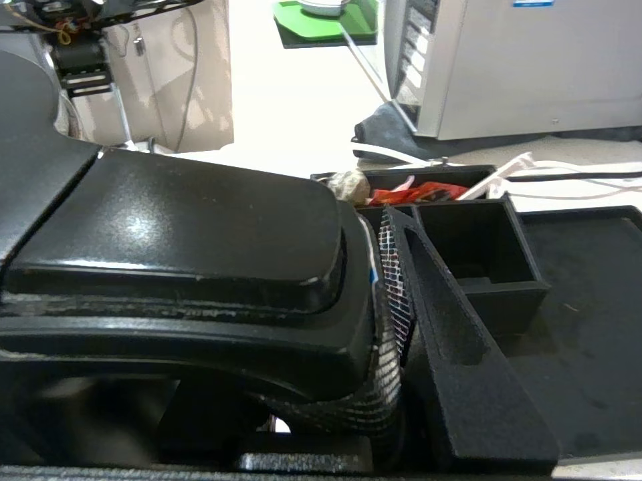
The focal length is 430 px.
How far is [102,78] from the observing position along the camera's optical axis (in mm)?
1261

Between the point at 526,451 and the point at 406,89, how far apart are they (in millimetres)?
561

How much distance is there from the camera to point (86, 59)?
1.213m

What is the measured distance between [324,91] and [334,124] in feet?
0.377

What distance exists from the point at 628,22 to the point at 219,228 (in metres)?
0.611

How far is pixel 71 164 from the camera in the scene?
0.065 m

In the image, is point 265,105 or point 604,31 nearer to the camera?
point 604,31

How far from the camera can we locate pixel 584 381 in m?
0.338

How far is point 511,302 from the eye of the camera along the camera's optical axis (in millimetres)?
333

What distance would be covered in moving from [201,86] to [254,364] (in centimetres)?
164.7

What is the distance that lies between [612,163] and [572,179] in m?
0.093

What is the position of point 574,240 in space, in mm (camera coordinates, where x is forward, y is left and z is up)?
(447, -257, 0)

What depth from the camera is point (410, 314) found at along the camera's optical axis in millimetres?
82

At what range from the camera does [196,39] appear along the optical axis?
1.430 meters

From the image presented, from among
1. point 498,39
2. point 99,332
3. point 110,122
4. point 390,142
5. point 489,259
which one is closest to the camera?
point 99,332

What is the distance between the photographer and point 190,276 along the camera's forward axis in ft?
0.175

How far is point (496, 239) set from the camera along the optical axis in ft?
1.213

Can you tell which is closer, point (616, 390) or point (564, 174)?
point (616, 390)

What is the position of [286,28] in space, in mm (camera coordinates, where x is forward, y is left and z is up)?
(949, 75, 465)

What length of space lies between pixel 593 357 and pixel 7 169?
40.6 cm

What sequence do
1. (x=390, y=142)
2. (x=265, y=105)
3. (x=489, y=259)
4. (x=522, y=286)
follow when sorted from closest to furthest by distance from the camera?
(x=522, y=286)
(x=489, y=259)
(x=390, y=142)
(x=265, y=105)

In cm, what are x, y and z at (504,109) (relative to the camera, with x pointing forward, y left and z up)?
(54.6, -22.7, 16.2)

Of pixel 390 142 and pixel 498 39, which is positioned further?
pixel 390 142
